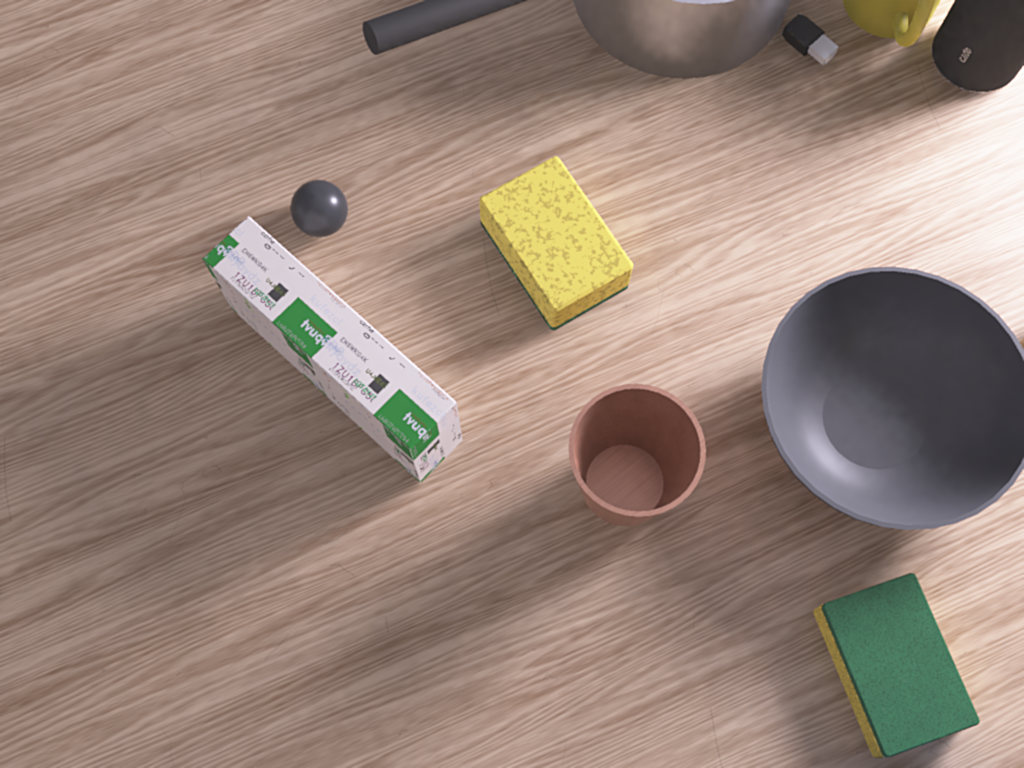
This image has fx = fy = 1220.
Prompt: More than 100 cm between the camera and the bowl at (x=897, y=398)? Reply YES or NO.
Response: NO

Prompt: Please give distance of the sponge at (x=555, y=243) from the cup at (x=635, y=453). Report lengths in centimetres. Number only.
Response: 15.0

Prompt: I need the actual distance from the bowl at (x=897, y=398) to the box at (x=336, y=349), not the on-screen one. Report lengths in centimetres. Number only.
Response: 37.4

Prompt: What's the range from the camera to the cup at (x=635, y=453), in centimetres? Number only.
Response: 80.7

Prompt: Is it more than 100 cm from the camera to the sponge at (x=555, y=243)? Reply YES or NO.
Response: NO

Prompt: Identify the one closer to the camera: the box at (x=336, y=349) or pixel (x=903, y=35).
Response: box at (x=336, y=349)

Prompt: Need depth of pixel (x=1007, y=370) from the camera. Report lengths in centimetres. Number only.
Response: 78.2

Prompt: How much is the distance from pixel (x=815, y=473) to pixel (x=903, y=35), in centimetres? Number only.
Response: 31.9

